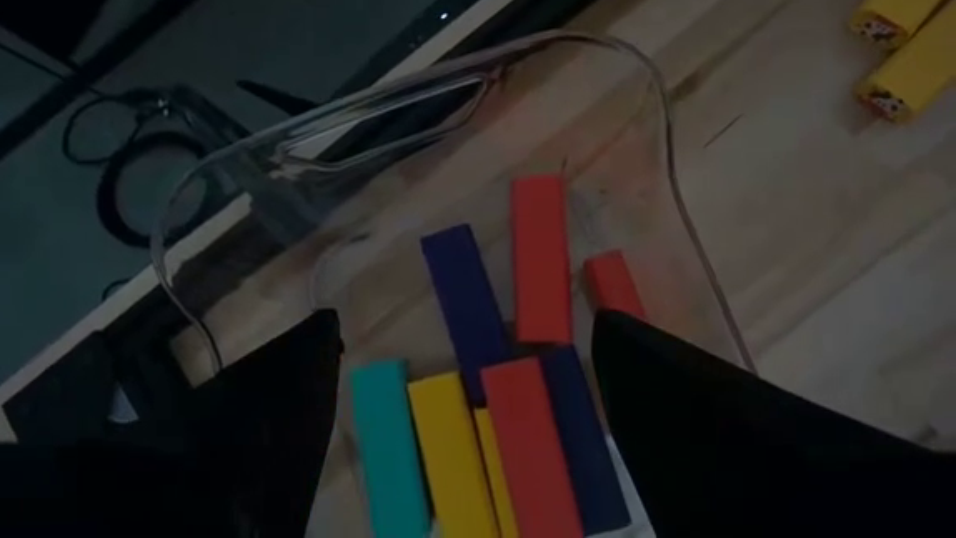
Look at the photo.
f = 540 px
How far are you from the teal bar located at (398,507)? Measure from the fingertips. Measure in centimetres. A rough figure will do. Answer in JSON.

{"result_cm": 15}

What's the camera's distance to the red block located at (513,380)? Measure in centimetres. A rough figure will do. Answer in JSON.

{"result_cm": 22}

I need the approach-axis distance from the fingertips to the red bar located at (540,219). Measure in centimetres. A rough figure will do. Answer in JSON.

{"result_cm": 14}

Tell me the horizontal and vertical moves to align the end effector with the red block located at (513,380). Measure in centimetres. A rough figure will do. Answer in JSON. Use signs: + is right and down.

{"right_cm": 2, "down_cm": 7}

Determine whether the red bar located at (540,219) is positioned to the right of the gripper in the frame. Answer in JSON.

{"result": true}

